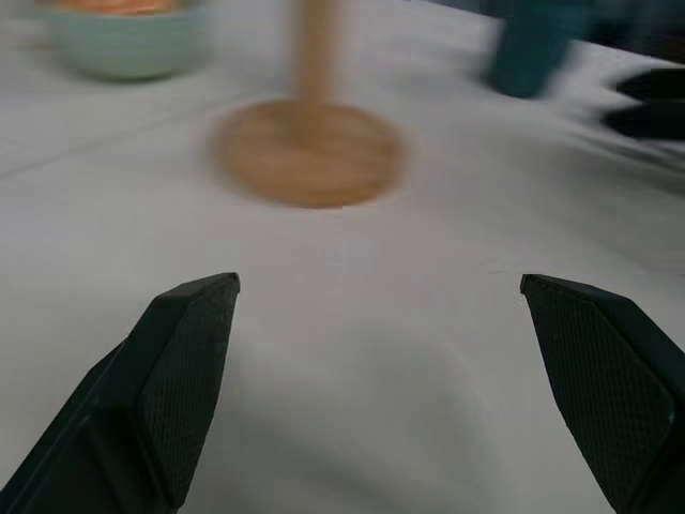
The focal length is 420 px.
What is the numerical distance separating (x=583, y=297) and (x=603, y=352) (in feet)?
0.039

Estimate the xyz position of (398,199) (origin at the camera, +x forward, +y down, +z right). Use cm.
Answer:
(26.7, -3.7, 3.5)

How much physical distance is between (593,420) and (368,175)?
0.209 meters

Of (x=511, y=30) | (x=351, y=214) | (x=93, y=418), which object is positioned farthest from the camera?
(x=511, y=30)

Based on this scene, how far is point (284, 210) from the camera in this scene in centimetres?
24.8

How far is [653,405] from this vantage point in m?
0.061

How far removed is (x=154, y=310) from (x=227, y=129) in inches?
9.70

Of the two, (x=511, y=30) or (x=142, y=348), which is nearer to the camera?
(x=142, y=348)

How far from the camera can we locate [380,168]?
27.1 centimetres

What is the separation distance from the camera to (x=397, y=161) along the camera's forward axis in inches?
11.08

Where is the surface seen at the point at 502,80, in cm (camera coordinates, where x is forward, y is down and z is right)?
(40.8, -17.4, 15.5)

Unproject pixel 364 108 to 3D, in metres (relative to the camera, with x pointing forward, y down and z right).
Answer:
(0.363, -0.129, 0.018)

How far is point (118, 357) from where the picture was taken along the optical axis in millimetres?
64

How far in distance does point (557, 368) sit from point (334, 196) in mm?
181

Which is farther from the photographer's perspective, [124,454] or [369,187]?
[369,187]

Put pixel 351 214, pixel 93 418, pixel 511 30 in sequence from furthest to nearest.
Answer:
1. pixel 511 30
2. pixel 351 214
3. pixel 93 418

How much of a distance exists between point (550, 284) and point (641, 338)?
26 millimetres

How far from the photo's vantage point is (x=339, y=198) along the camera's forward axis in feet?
0.826

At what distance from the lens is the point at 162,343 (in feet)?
0.214

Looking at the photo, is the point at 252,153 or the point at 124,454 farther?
the point at 252,153

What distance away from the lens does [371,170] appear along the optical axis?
269 mm

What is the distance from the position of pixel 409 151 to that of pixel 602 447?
0.269m

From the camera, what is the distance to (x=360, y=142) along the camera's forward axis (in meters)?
0.292
